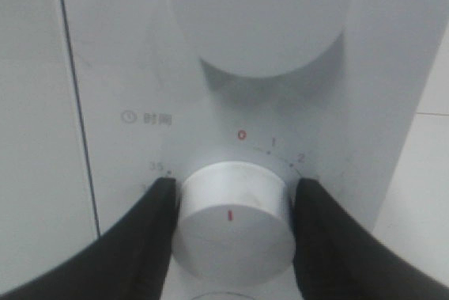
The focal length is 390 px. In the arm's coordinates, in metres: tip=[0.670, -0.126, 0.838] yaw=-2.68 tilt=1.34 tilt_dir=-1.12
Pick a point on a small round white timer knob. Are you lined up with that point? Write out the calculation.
Small round white timer knob: pixel (230, 225)
Where the gripper would land if lowered vertically: (250, 237)
Gap right in the image ≈ -0.006 m
Gap up in the image ≈ -0.004 m
Image right, in the arm's axes = (cos(yaw), sin(yaw)) = (cos(-2.68), sin(-2.68)) = (-0.895, -0.445)
Image up, in the arm's axes = (-sin(yaw), cos(yaw)) = (0.445, -0.895)
Move = gap right × image right + gap up × image up = -0.006 × (-0.895, -0.445) + (-0.004) × (0.445, -0.895) = (0.004, 0.006) m
New position = tip + move = (0.670, -0.126) + (0.004, 0.006) = (0.674, -0.120) m
Distance to move = √(0.004² + 0.006²) = 0.007 m
Lined up (within 0.02 m)? 0.007 < 0.02, so yes
